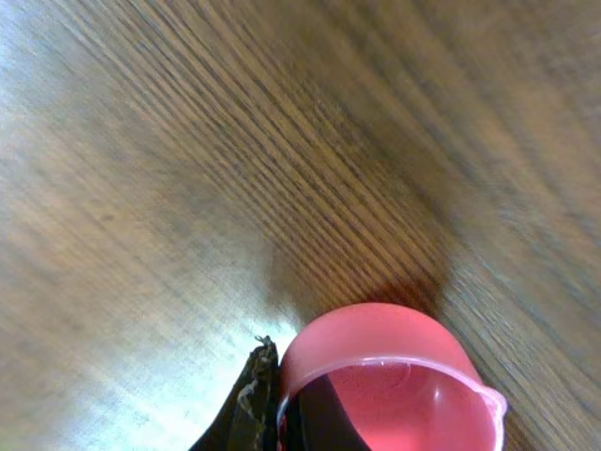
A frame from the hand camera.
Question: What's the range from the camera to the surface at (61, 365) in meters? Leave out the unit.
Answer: 0.116

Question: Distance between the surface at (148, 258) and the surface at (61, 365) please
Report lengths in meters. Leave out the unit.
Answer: 0.049

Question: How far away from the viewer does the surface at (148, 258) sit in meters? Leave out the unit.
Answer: 0.099

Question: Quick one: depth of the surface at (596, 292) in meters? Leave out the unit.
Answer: 0.097

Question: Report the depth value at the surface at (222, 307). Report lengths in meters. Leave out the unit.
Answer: 0.104

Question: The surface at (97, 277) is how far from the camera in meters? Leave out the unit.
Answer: 0.102

